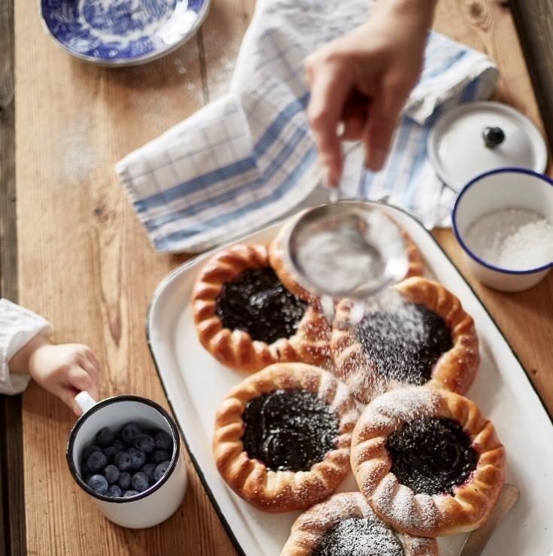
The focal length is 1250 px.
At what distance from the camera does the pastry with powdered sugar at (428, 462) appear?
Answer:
Close to 87.4 cm.
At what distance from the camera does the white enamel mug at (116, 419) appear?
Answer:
Close to 88.2 cm.
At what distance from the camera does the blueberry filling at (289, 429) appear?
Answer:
Close to 89.6 cm.
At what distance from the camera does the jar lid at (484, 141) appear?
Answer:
Close to 101.2 cm.
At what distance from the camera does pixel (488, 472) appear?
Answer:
Close to 86.5 cm.
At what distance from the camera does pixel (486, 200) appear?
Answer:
Close to 98.3 cm.
